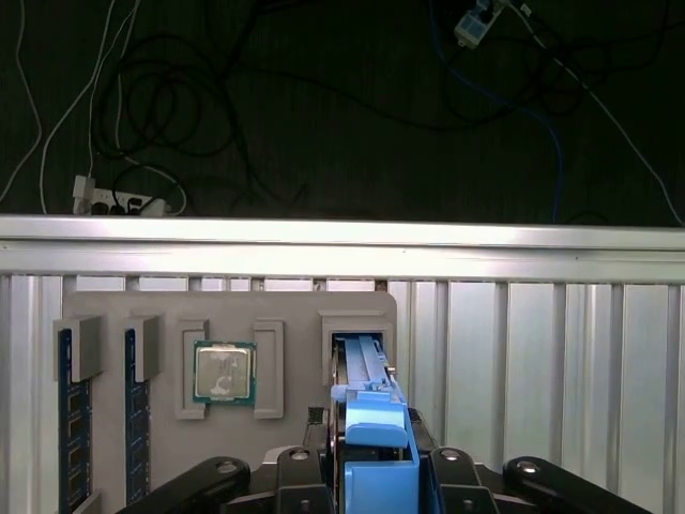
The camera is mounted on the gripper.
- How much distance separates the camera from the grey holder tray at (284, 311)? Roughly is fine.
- Estimated at 27 centimetres.
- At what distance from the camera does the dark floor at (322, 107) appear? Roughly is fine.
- The dark floor at (322, 107) sits about 109 centimetres away.
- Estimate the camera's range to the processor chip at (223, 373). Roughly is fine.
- Roughly 25 centimetres from the viewpoint.
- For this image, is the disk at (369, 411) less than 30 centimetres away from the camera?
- Yes
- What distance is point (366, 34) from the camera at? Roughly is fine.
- Looks like 109 centimetres.
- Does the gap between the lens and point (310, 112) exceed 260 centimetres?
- No
